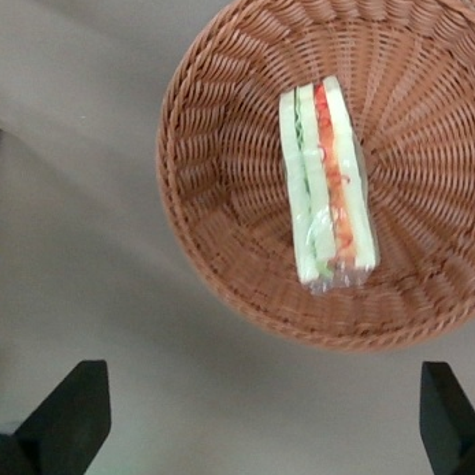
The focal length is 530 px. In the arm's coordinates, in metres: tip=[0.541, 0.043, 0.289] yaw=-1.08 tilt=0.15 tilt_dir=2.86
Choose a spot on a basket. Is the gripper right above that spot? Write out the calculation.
Basket: pixel (470, 84)
Going straight down, the gripper lands at: (318, 198)
Gap right in the picture ~ 0.109 m
Gap up in the picture ~ 0.069 m
Picture right, in the arm's axes = (cos(yaw), sin(yaw)) = (cos(-1.08), sin(-1.08)) = (0.471, -0.882)
Picture up, in the arm's axes = (-sin(yaw), cos(yaw)) = (0.882, 0.471)
Move = gap right * picture right + gap up * picture up = 0.109 * (0.471, -0.882) + 0.069 * (0.882, 0.471) = (0.112, -0.064) m
Goal = tip + move = (0.541, 0.043) + (0.112, -0.064) = (0.653, -0.021) m
Distance to move = sqrt(0.112**2 + (-0.064)**2) = 0.129 m
Lined up (within 0.02 m)? 0.129 >= 0.02, so no
